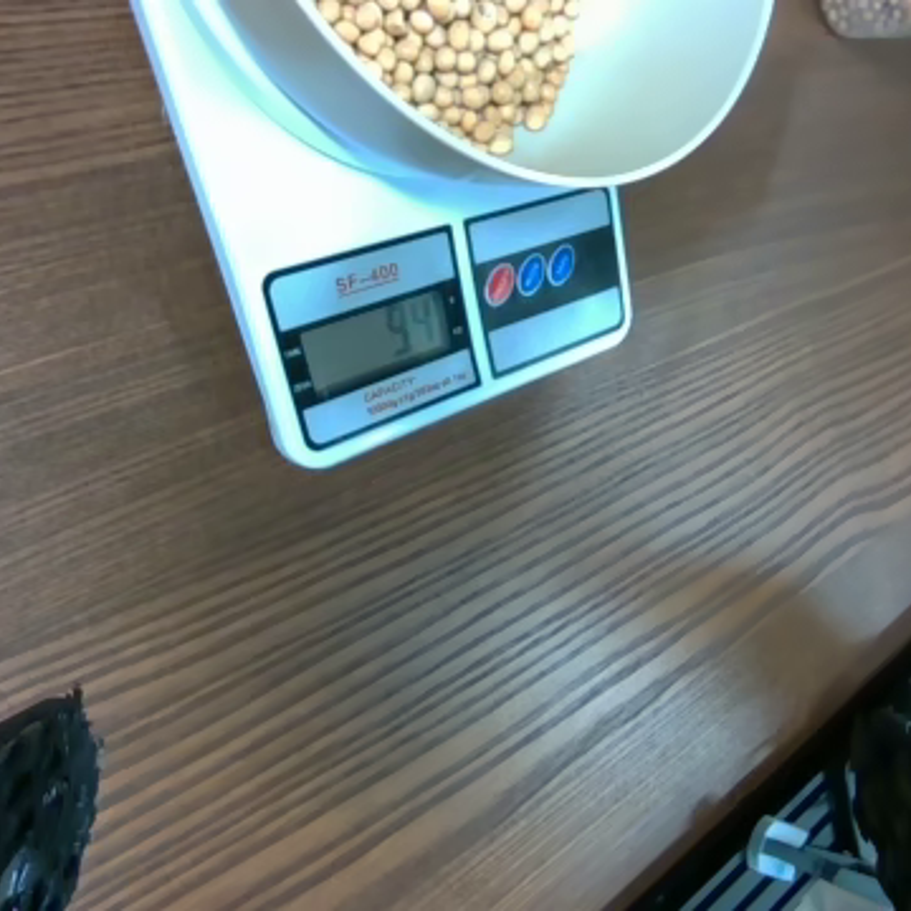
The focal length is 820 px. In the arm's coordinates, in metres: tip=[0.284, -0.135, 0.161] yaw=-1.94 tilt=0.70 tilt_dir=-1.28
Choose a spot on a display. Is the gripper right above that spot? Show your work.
Display: at (388, 337)
Going straight down, the gripper lands at: (161, 542)
Offset right in the picture ≈ 0.065 m
Offset up in the picture ≈ 0.063 m
Picture right, in the arm's axes = (cos(yaw), sin(yaw)) = (cos(-1.94), sin(-1.94)) = (-0.361, -0.933)
Picture up, in the arm's axes = (-sin(yaw), cos(yaw)) = (0.933, -0.361)
Move = offset right × picture right + offset up × picture up = 0.065 × (-0.361, -0.933) + 0.063 × (0.933, -0.361) = (0.035, -0.083) m
Target = tip + move = (0.284, -0.135) + (0.035, -0.083) = (0.319, -0.218) m
Length of the move = √(0.035² + (-0.083)²) = 0.090 m
Lined up (within 0.02 m)? 0.090 ≥ 0.02, so no
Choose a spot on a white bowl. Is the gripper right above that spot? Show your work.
White bowl: at (664, 61)
Going straight down, the gripper lands at: (161, 542)
Offset right in the picture ≈ 0.127 m
Offset up in the picture ≈ 0.143 m
Picture right, in the arm's axes = (cos(yaw), sin(yaw)) = (cos(-1.94), sin(-1.94)) = (-0.361, -0.933)
Picture up, in the arm's axes = (-sin(yaw), cos(yaw)) = (0.933, -0.361)
Move = offset right × picture right + offset up × picture up = 0.127 × (-0.361, -0.933) + 0.143 × (0.933, -0.361) = (0.088, -0.170) m
Target = tip + move = (0.284, -0.135) + (0.088, -0.170) = (0.372, -0.305) m
Length of the move = √(0.088² + (-0.170)²) = 0.191 m
Lined up (within 0.02 m)? 0.191 ≥ 0.02, so no
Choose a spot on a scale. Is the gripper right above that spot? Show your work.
Scale: at (428, 289)
Going straight down, the gripper lands at: (161, 542)
Offset right in the picture ≈ 0.079 m
Offset up in the picture ≈ 0.079 m
Picture right, in the arm's axes = (cos(yaw), sin(yaw)) = (cos(-1.94), sin(-1.94)) = (-0.361, -0.933)
Picture up, in the arm's axes = (-sin(yaw), cos(yaw)) = (0.933, -0.361)
Move = offset right × picture right + offset up × picture up = 0.079 × (-0.361, -0.933) + 0.079 × (0.933, -0.361) = (0.045, -0.102) m
Target = tip + move = (0.284, -0.135) + (0.045, -0.102) = (0.329, -0.237) m
Length of the move = √(0.045² + (-0.102)²) = 0.111 m
Lined up (within 0.02 m)? 0.111 ≥ 0.02, so no
